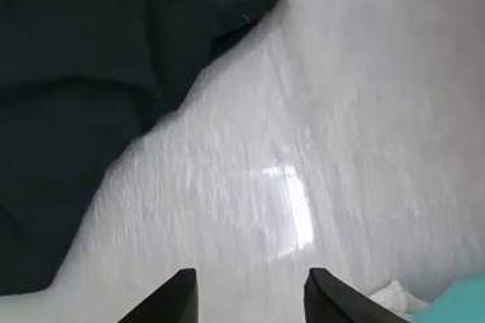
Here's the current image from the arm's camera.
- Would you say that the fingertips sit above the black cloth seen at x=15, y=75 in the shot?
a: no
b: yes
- a
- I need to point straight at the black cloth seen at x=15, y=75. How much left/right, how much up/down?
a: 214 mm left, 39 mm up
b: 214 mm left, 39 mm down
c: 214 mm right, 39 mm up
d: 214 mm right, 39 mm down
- a
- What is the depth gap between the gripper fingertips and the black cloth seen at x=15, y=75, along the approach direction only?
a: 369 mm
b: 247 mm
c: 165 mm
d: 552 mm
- a
